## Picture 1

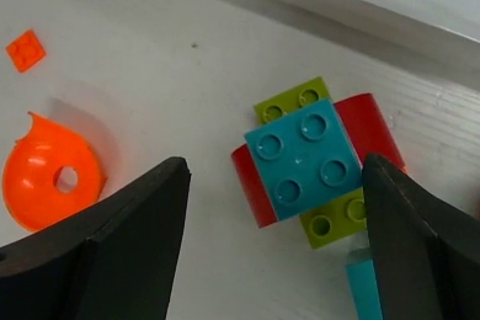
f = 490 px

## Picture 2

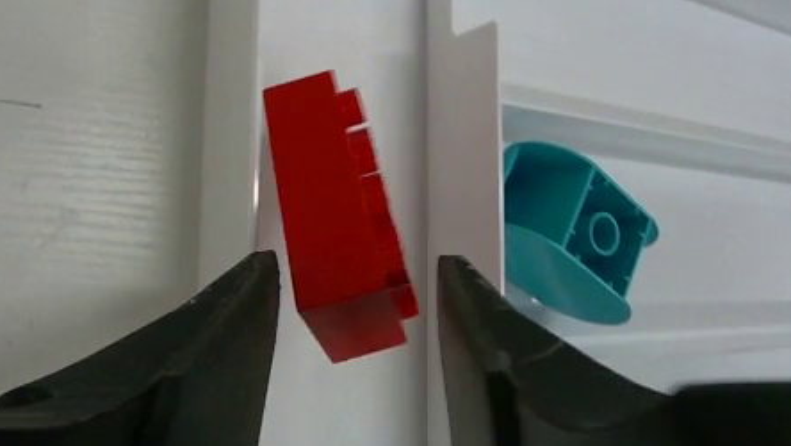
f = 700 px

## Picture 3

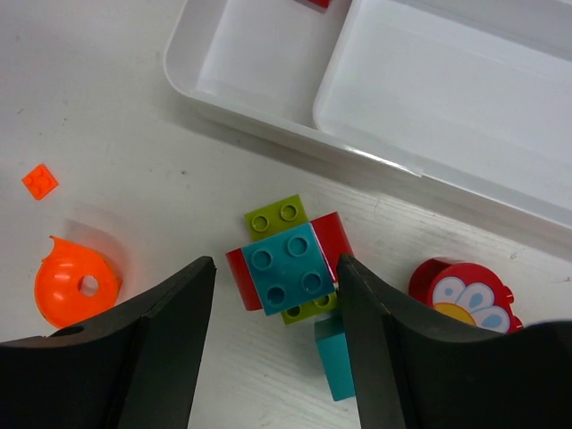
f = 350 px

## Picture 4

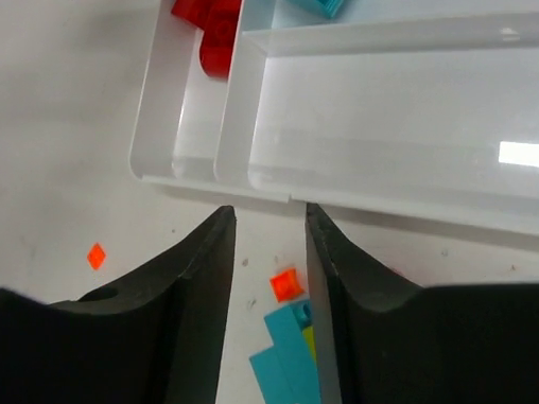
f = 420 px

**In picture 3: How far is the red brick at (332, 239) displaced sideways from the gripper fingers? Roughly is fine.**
Close to 0.03 m to the right.

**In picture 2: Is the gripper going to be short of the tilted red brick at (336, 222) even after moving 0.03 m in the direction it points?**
no

